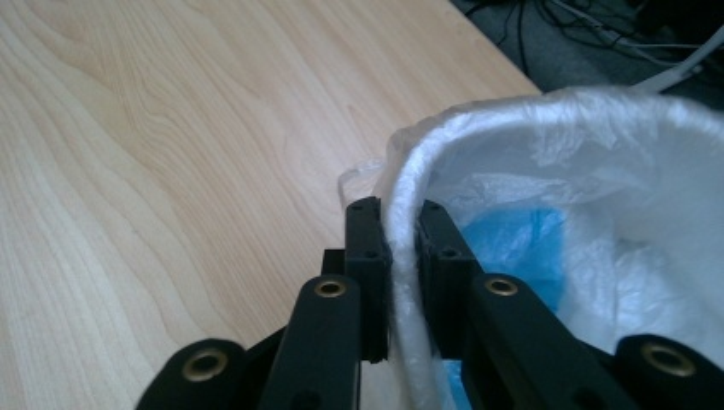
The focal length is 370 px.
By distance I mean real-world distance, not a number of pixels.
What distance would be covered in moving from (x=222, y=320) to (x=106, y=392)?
6.6 cm

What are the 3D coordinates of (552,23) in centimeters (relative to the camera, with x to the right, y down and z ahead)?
(80.9, -76.9, 156.0)

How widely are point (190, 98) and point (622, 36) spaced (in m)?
1.928

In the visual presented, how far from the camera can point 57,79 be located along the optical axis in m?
0.280

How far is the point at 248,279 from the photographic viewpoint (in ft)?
0.772

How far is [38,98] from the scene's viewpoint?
27.0 cm

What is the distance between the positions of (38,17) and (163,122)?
0.151 meters

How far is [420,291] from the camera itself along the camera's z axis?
0.286 feet

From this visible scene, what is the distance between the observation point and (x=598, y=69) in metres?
1.472

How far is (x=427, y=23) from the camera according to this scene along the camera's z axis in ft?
1.261

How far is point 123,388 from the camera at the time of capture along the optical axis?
0.198 metres

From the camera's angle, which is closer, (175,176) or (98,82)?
(175,176)

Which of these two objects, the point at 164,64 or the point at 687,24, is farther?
the point at 687,24

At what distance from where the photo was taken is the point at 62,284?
216 mm

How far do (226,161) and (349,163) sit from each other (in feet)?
0.298

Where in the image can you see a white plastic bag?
[596,161]

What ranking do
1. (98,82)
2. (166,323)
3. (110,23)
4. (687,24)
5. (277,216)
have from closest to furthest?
(166,323) < (277,216) < (98,82) < (110,23) < (687,24)

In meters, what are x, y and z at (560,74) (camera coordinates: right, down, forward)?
(0.769, -0.503, 1.421)
